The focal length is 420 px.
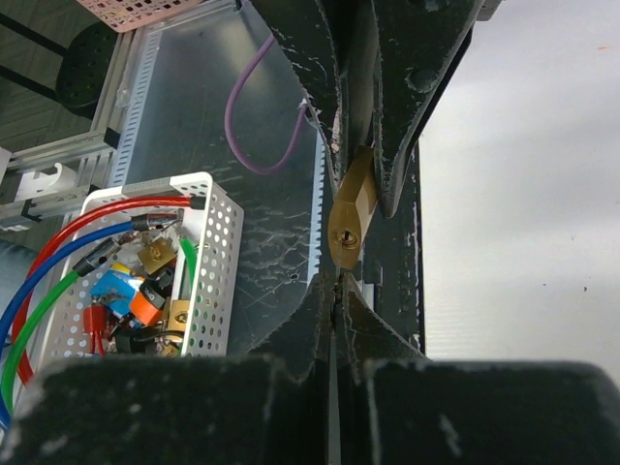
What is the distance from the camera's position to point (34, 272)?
1.719ft

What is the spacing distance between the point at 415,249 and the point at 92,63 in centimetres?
117.9

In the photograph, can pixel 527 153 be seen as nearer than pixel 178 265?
Yes

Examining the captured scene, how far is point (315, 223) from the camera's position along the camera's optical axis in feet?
1.656

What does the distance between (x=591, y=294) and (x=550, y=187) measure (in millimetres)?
112

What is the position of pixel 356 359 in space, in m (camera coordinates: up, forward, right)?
(-0.023, 0.075, 0.008)

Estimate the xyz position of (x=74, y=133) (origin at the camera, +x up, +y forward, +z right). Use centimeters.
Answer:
(52.5, 229.2, -124.0)

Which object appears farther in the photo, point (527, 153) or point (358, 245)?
point (527, 153)

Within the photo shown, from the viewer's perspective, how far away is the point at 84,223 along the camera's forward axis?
55.0 centimetres

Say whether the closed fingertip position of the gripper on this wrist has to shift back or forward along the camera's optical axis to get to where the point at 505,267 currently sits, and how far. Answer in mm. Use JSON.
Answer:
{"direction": "forward", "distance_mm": 248}

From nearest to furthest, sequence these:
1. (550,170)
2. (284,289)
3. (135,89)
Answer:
(550,170) → (284,289) → (135,89)

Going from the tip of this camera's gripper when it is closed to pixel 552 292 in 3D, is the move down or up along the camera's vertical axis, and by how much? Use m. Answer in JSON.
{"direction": "down", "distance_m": 0.038}

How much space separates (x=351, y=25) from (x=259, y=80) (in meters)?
0.563

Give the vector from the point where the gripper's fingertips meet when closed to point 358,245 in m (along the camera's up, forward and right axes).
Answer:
(0.013, 0.000, 0.009)

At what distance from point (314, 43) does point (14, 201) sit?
0.874 meters

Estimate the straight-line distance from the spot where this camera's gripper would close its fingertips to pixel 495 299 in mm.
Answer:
299

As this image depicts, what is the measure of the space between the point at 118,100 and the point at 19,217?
0.262 meters

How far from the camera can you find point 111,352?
1.758 ft

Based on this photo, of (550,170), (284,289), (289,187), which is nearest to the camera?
(550,170)

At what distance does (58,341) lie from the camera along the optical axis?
1.722 ft

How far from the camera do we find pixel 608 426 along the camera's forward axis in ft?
0.096

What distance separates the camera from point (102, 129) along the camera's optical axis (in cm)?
73.0

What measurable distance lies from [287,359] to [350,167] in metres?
0.091

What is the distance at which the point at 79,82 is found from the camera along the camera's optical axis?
1.218m

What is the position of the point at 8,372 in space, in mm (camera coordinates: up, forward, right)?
(-154, 479, -329)

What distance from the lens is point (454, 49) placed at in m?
0.094

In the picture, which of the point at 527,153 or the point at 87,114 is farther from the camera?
the point at 87,114
